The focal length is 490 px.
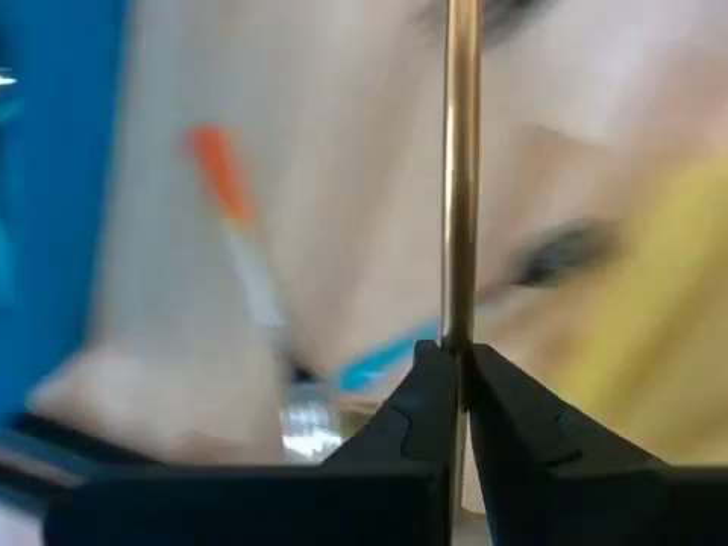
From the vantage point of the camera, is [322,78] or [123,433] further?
[123,433]

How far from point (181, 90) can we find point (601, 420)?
0.283m

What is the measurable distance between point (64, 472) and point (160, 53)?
0.941 feet

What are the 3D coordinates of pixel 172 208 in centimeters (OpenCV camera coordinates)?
(-10.3, -3.5, 27.8)

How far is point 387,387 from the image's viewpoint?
287 millimetres

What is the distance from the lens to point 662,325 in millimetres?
236

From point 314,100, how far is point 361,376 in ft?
0.502

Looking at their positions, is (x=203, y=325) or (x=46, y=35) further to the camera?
(x=203, y=325)

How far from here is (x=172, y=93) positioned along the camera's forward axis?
0.837 feet

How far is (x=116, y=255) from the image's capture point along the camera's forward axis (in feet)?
0.974

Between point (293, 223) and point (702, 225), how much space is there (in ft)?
0.665

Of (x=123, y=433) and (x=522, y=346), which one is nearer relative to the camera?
(x=522, y=346)

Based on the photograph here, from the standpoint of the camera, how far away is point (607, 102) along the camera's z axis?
20.9 centimetres

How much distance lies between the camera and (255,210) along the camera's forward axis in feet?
0.876

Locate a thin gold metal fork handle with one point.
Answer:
[460, 169]

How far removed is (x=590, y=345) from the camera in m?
0.249

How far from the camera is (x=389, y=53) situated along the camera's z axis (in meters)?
0.224

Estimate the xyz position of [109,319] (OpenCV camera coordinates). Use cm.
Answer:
(-15.3, 2.8, 31.4)
